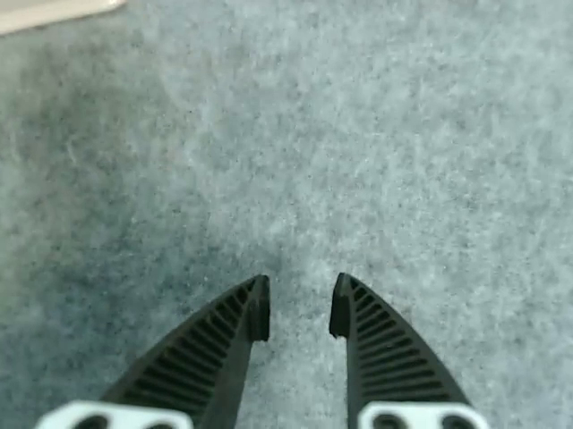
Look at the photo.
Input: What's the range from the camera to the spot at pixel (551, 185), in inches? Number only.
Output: 6.5
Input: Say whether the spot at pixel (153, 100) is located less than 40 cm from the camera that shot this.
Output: Yes.
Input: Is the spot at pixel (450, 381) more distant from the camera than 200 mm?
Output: No.
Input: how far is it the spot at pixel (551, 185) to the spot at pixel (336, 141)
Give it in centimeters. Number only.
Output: 8.9
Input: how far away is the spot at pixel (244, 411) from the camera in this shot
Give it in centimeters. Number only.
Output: 13.9
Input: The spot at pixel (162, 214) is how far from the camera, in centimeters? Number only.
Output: 15.6
